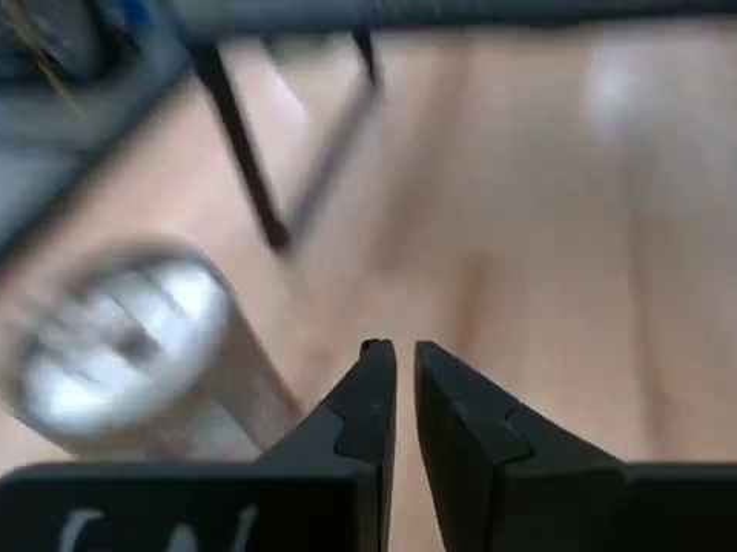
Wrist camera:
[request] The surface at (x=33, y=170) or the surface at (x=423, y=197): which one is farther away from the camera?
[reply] the surface at (x=33, y=170)
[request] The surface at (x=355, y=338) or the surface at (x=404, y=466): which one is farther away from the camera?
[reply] the surface at (x=355, y=338)
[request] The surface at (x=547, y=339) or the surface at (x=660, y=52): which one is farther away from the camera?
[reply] the surface at (x=660, y=52)
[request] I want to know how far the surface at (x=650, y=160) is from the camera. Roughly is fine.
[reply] 308 mm
